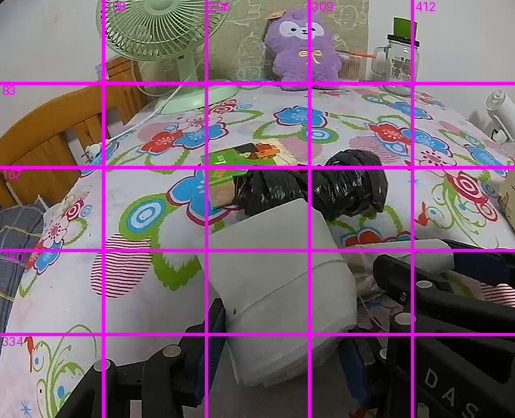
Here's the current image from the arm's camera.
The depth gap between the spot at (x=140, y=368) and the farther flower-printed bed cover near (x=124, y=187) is 174 mm.
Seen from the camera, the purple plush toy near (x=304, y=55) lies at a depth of 399 mm.
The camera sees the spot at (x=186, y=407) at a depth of 87 mm.
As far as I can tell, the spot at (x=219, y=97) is 421 mm from the camera.
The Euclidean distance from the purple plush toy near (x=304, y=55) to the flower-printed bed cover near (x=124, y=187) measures 386 mm.
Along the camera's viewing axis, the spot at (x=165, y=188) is 223 mm out.
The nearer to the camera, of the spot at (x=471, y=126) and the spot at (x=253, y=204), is the spot at (x=253, y=204).
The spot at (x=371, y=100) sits 388 mm from the camera.
